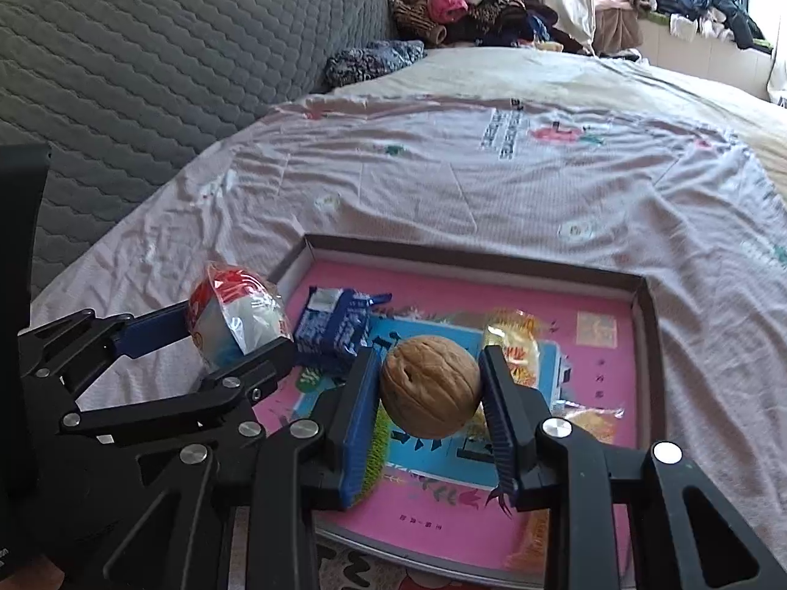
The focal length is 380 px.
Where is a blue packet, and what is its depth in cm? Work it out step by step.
Pixel: (331, 328)
Edges: (321, 371), (352, 289)
Size in the image = sqrt((352 - 321)**2 + (371 - 289)**2) = 88 px
Actual size ~ 6.6 cm
Distance from the camera = focal length * actual size / size in the image = 380 * 6.6 / 88 = 28.5 cm
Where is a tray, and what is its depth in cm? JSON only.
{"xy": [433, 515], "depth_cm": 17.7}
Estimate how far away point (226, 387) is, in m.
0.111
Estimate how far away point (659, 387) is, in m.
0.194
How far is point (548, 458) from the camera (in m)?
0.070
